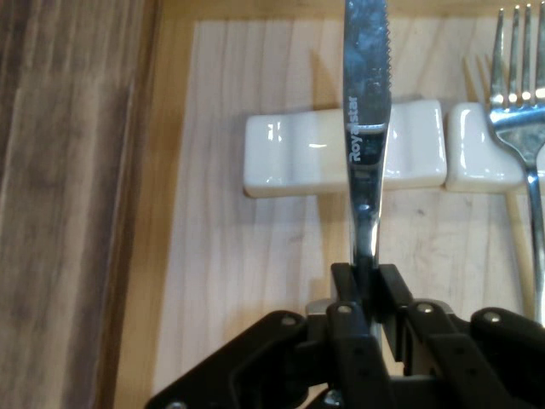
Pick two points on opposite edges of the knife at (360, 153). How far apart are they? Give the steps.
Physical size ≈ 1.2 cm
Edges: (347, 153), (385, 153)
Apparent size = 385 - 347 = 38 px
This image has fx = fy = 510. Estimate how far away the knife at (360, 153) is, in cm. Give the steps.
Distance = focal length · physical size / apparent size = 510 · 1.2 / 38 = 16.1 cm
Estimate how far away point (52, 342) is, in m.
0.18
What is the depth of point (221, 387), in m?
0.10
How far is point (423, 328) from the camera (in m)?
0.13
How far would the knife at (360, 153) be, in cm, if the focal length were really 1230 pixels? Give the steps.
Distance = focal length · physical size / apparent size = 1230 · 1.2 / 38 = 38.8 cm
